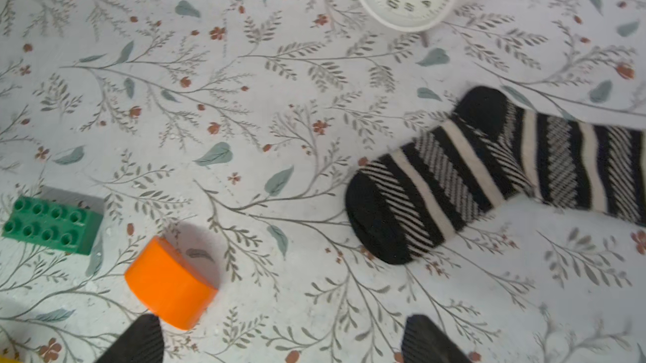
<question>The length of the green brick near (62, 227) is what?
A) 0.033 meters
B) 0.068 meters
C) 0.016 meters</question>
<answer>B) 0.068 meters</answer>
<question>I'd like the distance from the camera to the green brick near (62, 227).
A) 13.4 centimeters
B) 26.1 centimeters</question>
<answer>B) 26.1 centimeters</answer>
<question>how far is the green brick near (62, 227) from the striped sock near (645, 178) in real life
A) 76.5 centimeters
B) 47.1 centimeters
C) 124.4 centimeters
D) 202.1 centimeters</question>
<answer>B) 47.1 centimeters</answer>
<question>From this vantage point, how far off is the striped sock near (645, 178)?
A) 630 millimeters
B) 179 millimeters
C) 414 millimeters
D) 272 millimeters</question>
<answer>D) 272 millimeters</answer>
